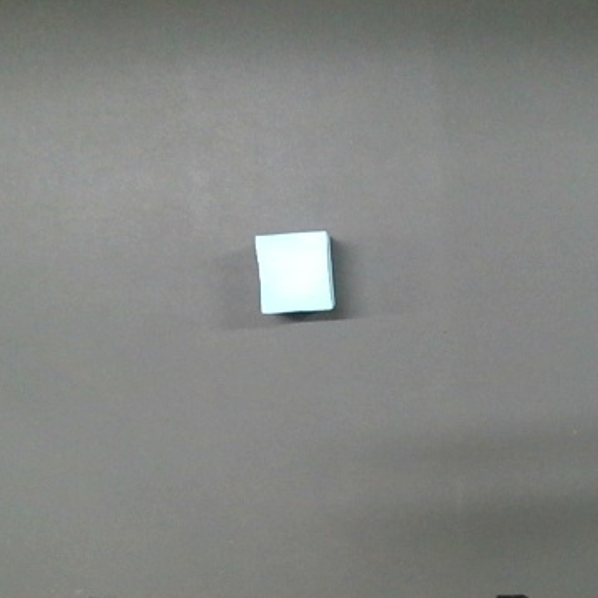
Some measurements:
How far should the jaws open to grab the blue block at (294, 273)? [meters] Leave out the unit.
0.062
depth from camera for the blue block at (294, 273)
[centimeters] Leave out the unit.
51.8
